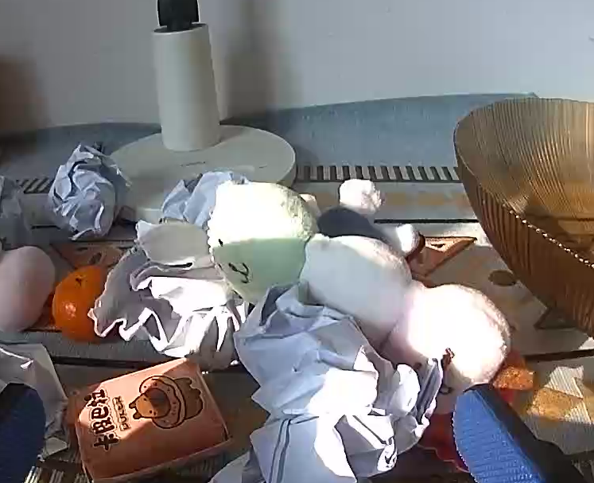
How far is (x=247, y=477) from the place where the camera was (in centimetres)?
12.7

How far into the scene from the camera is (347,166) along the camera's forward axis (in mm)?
401

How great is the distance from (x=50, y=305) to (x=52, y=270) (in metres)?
0.021

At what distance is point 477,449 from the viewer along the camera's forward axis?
0.098m

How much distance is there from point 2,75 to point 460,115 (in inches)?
18.35

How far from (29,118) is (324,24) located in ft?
1.056

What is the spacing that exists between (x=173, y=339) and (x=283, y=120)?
298mm

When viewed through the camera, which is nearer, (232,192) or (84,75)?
(232,192)

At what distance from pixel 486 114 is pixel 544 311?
14.3 cm

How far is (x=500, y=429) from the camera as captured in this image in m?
0.089

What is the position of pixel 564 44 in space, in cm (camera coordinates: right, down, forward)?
(27.8, -19.8, 41.7)

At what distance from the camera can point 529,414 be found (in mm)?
192

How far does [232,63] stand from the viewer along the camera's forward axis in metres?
0.436

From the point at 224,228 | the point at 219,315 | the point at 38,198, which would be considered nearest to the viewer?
the point at 224,228

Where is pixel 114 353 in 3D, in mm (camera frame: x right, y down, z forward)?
(-89, 56, 225)

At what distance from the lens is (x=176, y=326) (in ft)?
0.681

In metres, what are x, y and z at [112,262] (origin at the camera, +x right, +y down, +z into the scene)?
(-0.114, 0.013, 0.289)

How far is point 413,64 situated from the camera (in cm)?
43.7

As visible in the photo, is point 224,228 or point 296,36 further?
point 296,36

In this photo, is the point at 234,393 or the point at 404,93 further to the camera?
the point at 404,93

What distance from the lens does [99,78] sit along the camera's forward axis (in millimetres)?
438

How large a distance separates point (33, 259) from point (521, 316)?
27.1cm

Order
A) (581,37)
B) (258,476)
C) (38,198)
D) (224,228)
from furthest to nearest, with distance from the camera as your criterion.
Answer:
1. (581,37)
2. (38,198)
3. (224,228)
4. (258,476)
